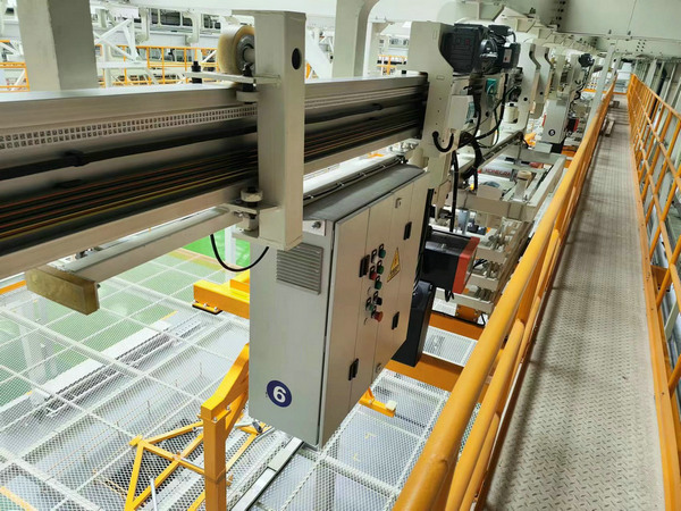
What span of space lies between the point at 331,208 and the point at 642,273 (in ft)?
10.6

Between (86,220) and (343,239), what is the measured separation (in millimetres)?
1107

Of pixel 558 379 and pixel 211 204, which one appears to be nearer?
pixel 211 204

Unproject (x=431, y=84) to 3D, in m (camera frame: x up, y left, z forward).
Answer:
(1.08, -0.58, 3.09)

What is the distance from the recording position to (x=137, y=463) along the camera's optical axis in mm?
6391

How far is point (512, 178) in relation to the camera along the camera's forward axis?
272 inches

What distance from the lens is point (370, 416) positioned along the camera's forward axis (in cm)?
754

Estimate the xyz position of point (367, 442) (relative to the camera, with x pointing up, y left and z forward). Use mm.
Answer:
(-2707, -387, 7105)

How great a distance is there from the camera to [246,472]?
652 cm

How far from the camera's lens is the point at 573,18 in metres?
6.41

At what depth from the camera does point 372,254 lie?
8.35ft

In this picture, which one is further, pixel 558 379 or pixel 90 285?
pixel 558 379

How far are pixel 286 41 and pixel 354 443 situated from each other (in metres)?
6.48

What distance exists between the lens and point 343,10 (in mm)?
2914

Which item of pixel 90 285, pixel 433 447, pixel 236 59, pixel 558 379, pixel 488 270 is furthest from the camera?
pixel 488 270

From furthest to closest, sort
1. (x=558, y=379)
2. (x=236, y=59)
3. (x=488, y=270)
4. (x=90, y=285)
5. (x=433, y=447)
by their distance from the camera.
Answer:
1. (x=488, y=270)
2. (x=558, y=379)
3. (x=236, y=59)
4. (x=90, y=285)
5. (x=433, y=447)

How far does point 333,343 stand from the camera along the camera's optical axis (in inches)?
92.4

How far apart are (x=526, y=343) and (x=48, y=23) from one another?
2.59 m

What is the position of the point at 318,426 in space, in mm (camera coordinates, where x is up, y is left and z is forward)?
(-888, 115, 2547)

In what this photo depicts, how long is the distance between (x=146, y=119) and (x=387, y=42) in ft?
40.1

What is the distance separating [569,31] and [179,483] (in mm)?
7833

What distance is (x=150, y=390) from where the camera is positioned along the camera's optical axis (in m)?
7.89
